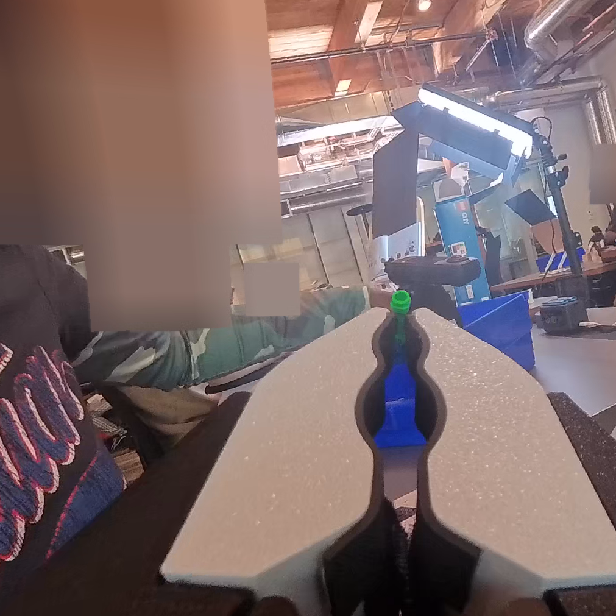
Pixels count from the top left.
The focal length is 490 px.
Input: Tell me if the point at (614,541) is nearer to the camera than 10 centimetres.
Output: Yes
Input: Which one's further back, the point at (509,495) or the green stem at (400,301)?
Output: The green stem at (400,301)
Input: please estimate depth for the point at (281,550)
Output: Approximately 6.6 centimetres
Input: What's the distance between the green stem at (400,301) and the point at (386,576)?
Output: Approximately 15.1 centimetres
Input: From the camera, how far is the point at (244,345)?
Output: Approximately 59.0 centimetres
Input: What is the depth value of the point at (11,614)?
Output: Approximately 23.8 centimetres
